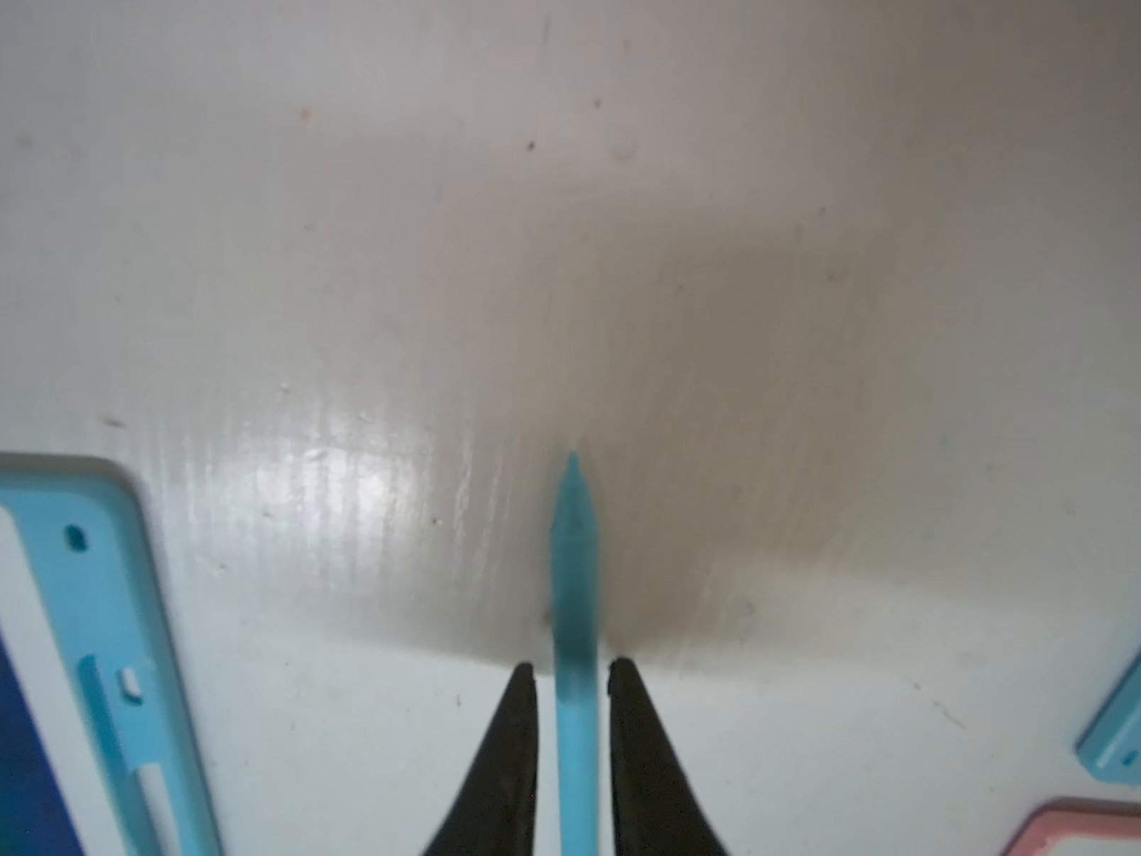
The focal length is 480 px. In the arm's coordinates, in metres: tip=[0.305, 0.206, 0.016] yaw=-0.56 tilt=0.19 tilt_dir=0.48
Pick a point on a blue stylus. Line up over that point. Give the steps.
Blue stylus: pixel (574, 518)
Where the gripper would land: (559, 658)
Offset right in the picture ≈ 0.003 m
Offset up in the picture ≈ 0.031 m
Picture right, in the arm's axes = (cos(yaw), sin(yaw)) = (cos(-0.56), sin(-0.56)) = (0.847, -0.531)
Picture up, in the arm's axes = (-sin(yaw), cos(yaw)) = (0.531, 0.847)
Move = offset right × picture right + offset up × picture up = 0.003 × (0.847, -0.531) + 0.031 × (0.531, 0.847) = (0.019, 0.025) m
Goal = tip + move = (0.305, 0.206) + (0.019, 0.025) = (0.324, 0.231) m
Distance to move = √(0.019² + 0.025²) = 0.031 m
Lined up already (within 0.02 m)? 0.031 ≥ 0.02, so no
